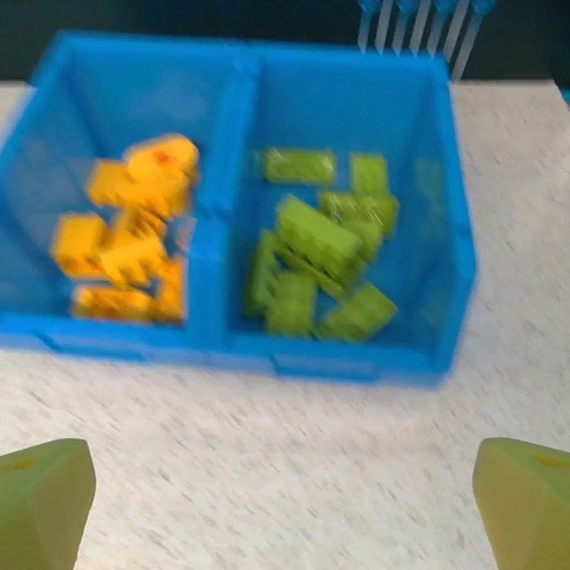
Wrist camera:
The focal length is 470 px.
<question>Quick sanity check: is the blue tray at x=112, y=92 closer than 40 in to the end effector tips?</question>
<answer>yes</answer>
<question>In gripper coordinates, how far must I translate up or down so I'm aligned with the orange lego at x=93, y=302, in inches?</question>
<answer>down: 3.5 in</answer>
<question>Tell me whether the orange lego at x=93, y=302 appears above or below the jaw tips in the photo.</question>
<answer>above</answer>
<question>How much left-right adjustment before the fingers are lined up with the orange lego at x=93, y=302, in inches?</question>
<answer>left: 5.4 in</answer>
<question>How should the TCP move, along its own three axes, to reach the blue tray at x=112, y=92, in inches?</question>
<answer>left: 5.6 in, up: 1.9 in and forward: 14.1 in</answer>
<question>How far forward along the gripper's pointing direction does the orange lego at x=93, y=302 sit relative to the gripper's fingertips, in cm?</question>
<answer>23.6 cm</answer>
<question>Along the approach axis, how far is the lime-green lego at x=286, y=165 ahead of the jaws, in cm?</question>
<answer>36.7 cm</answer>
